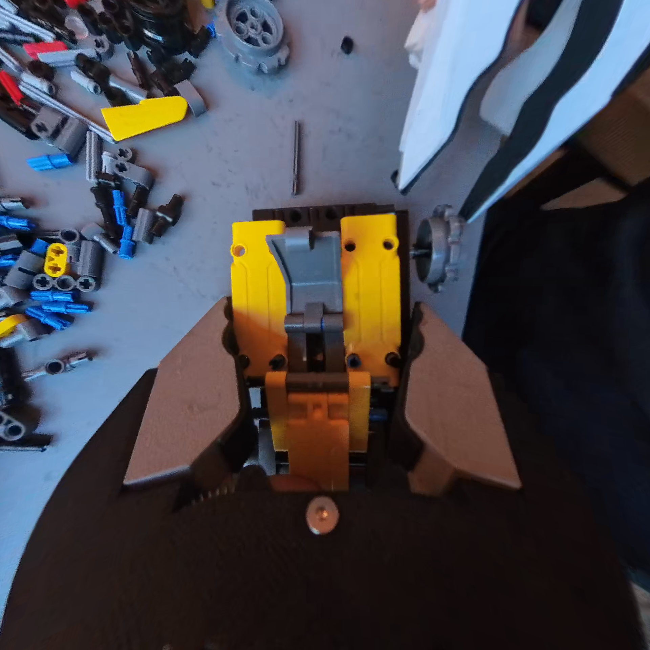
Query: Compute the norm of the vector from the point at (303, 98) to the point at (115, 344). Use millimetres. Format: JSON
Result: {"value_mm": 175}
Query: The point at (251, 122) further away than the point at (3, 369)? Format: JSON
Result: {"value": true}
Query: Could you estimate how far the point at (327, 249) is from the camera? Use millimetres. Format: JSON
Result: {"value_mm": 108}
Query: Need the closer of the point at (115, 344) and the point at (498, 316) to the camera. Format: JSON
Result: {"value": "point at (115, 344)"}
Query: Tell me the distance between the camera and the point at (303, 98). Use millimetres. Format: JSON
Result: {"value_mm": 165}
